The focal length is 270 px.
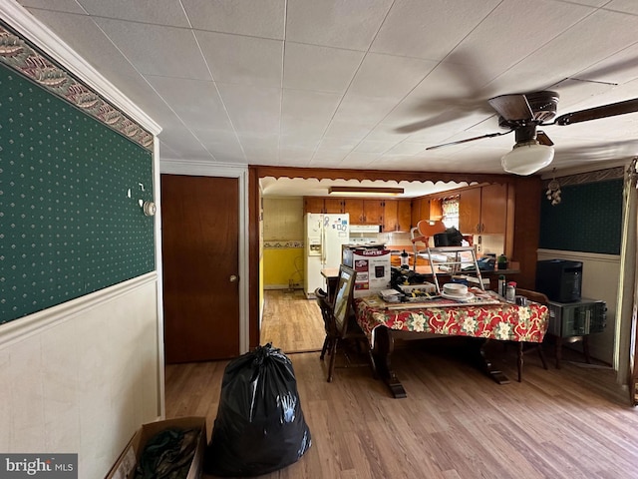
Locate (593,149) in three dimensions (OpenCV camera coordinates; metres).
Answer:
(2.35, -0.77, 2.29)

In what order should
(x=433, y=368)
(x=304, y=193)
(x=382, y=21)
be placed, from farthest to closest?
1. (x=304, y=193)
2. (x=433, y=368)
3. (x=382, y=21)

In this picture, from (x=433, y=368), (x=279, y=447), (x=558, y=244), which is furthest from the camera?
(x=558, y=244)

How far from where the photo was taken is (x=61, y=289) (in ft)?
3.22

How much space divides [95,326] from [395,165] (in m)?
2.78

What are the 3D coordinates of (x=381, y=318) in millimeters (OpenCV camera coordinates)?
(478, 608, 2055)

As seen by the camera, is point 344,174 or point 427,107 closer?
point 427,107

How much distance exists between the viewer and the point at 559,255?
10.7ft

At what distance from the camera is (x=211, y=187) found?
9.17ft

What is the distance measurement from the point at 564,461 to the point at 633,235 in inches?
72.8

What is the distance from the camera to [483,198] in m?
3.71

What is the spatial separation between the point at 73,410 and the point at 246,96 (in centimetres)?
155

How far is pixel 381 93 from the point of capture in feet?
4.38

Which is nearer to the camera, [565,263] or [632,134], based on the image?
[632,134]

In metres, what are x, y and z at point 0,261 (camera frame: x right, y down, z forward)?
(-0.91, 0.06, 0.77)

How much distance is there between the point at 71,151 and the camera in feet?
3.43

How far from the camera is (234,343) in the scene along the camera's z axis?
2887mm

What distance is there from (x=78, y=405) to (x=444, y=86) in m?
2.08

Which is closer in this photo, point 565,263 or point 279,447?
point 279,447

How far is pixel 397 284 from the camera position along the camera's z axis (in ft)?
8.73

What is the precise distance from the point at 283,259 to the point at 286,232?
0.63 m

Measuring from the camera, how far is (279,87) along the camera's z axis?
1.28 metres

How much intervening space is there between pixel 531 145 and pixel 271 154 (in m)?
1.91
